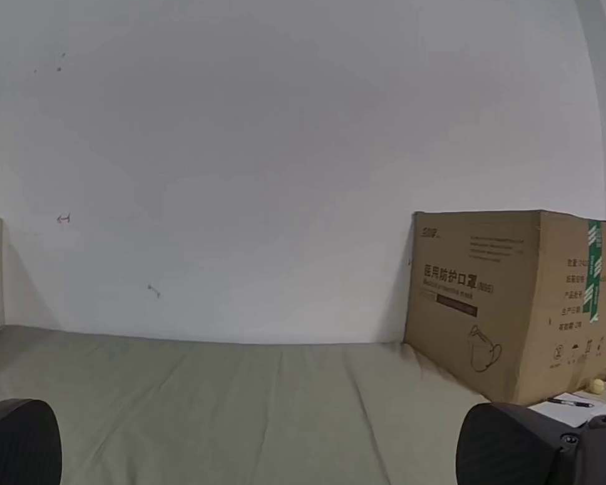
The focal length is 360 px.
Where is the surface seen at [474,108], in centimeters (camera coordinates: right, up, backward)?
(74.9, 56.1, -135.6)

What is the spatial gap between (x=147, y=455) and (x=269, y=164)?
0.941m

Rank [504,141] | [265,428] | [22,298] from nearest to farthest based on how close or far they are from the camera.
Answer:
[265,428] → [22,298] → [504,141]

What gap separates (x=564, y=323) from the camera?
76.3cm

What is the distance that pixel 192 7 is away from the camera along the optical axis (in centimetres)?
107.4

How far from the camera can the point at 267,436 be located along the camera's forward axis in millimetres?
622

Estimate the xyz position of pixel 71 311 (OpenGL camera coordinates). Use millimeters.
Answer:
(-793, -246, -1038)

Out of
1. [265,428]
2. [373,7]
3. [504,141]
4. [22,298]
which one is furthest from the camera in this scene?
[504,141]

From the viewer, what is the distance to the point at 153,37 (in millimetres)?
1050

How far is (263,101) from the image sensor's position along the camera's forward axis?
1160 millimetres

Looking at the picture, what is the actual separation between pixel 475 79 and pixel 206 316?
146.8 cm

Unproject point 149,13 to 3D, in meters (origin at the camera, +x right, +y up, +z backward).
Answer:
(-0.537, 0.843, -1.038)

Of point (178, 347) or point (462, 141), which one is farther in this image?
point (462, 141)

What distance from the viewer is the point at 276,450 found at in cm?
57.8

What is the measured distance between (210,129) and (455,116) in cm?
97.6

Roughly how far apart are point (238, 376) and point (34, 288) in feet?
2.609

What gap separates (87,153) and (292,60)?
796 mm

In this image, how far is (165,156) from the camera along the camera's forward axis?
1.095 meters

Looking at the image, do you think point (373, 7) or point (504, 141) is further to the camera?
point (504, 141)

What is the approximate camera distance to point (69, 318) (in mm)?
1037

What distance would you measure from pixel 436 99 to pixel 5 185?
1.679 metres

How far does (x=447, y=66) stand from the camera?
4.323 feet

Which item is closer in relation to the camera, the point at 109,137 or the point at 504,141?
the point at 109,137
